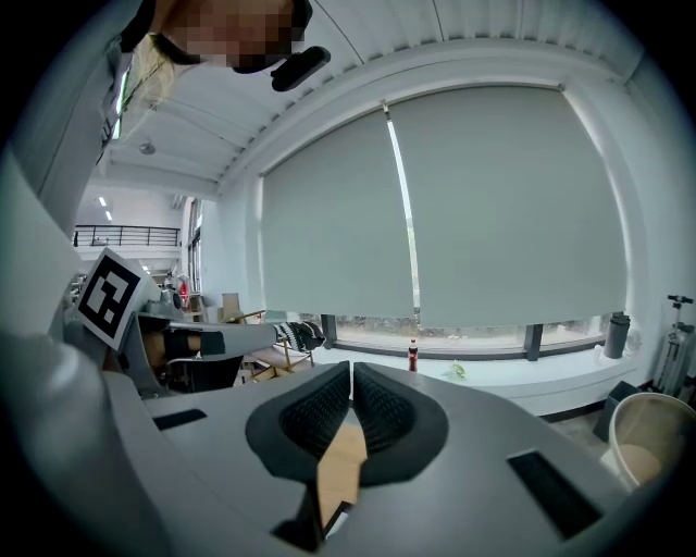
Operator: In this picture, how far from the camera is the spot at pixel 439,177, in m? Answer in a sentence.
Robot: The distance between the camera and the spot at pixel 439,177 comes out to 0.96 meters.
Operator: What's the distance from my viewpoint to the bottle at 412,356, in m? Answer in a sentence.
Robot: From the viewpoint of this photo, the bottle at 412,356 is 0.98 meters away.
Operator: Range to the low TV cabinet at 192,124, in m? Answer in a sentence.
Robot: I can't spot any low TV cabinet.
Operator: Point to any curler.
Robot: I can't see the curler here.
